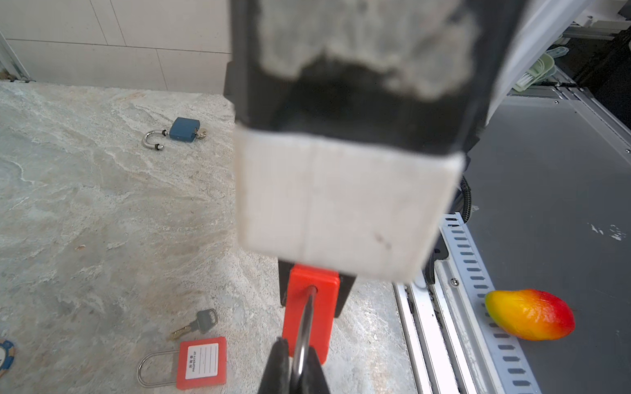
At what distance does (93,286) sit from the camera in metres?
0.301

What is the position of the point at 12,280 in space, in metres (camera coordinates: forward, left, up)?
(0.288, 0.360, -0.092)

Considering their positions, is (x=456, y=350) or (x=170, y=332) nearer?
(x=170, y=332)

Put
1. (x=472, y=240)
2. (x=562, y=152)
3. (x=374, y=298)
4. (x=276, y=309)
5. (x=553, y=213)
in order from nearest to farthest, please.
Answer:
(x=276, y=309)
(x=374, y=298)
(x=472, y=240)
(x=553, y=213)
(x=562, y=152)

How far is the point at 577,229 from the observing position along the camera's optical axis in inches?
18.28

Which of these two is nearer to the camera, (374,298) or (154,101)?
(374,298)

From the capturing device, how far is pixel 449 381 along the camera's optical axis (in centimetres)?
30.9

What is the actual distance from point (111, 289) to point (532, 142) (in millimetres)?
748

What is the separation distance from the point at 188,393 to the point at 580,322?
463 millimetres

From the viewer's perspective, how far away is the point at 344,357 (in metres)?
0.305

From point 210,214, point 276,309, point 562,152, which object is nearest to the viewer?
point 276,309

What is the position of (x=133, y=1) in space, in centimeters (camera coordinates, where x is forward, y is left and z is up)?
(47.6, 34.0, 34.0)

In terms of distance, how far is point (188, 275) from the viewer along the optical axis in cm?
32.8

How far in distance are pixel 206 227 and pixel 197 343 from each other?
0.144 m

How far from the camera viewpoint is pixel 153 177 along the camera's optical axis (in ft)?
1.328

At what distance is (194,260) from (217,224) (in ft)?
0.186

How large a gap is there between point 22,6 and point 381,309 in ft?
2.580

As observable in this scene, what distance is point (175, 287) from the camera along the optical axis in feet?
1.038

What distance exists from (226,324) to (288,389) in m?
0.265

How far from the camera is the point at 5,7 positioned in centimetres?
45.3

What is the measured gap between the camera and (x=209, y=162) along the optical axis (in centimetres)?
43.8

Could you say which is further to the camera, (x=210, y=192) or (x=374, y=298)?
(x=210, y=192)

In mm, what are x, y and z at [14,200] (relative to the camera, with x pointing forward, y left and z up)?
(345, 428, -3)
